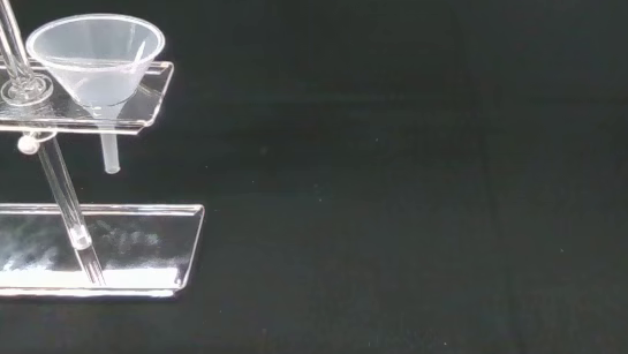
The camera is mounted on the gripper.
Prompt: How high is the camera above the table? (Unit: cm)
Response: 49.5

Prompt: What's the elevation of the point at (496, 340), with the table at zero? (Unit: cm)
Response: 0.0

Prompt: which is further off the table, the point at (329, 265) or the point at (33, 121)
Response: point at (33, 121)

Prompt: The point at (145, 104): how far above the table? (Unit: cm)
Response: 18.0

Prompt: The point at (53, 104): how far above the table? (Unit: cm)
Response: 17.9

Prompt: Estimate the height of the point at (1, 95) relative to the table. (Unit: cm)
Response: 18.0

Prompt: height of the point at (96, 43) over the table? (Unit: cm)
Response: 20.5

